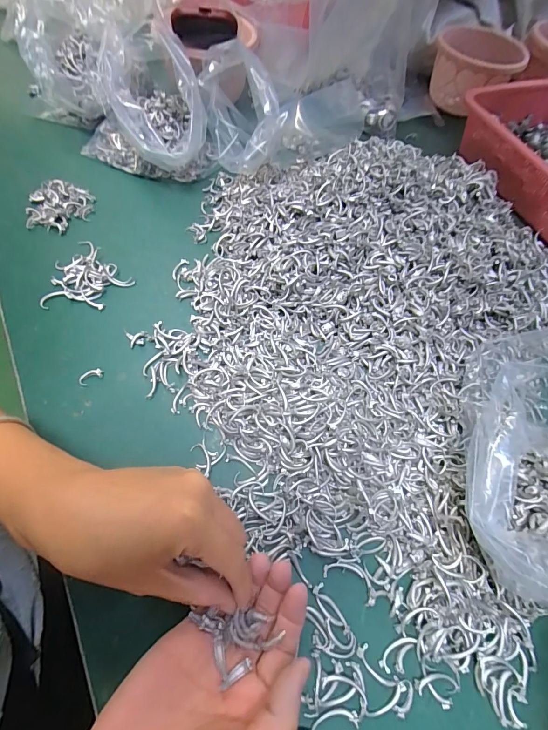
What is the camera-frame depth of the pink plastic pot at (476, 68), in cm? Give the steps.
Edges: (432, 67), (526, 67)
Physical span across the view ≈ 15.3 cm
Apparent span = 526 - 432 = 94 px
Focal length ≈ 350 px
Depth = focal length · physical span / apparent span = 350 · 15.3 / 94 = 57.0 cm
